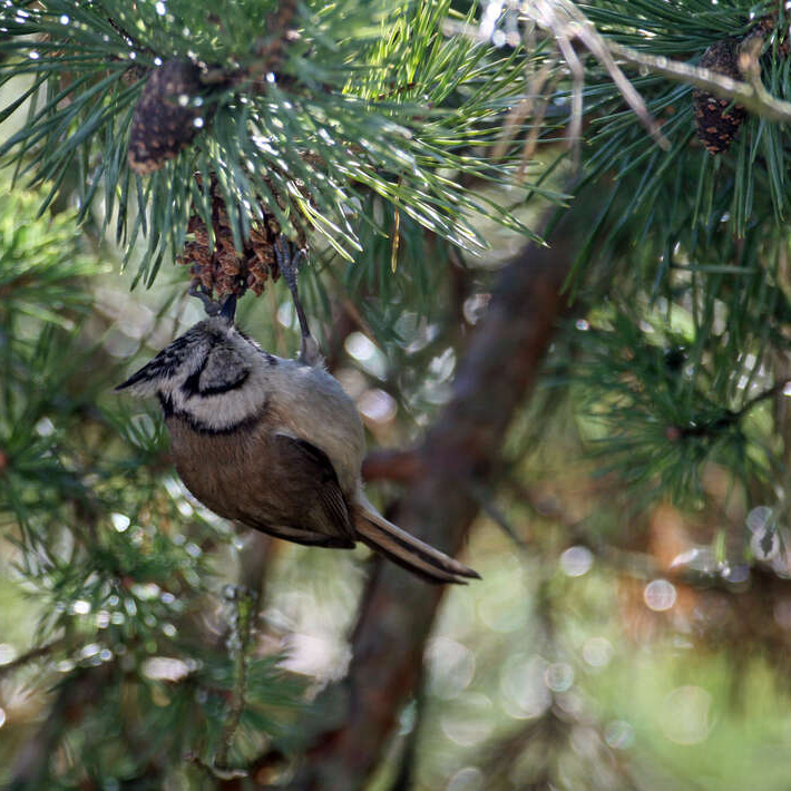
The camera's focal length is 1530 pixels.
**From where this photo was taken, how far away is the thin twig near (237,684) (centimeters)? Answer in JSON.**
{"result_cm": 46.2}

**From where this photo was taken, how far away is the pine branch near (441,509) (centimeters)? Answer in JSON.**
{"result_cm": 64.4}

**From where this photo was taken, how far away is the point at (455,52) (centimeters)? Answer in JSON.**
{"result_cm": 41.6}

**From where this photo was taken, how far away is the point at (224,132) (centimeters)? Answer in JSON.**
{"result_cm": 39.0}

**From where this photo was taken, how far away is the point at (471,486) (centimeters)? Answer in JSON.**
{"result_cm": 64.2}

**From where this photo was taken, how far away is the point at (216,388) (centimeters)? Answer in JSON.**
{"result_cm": 56.0}

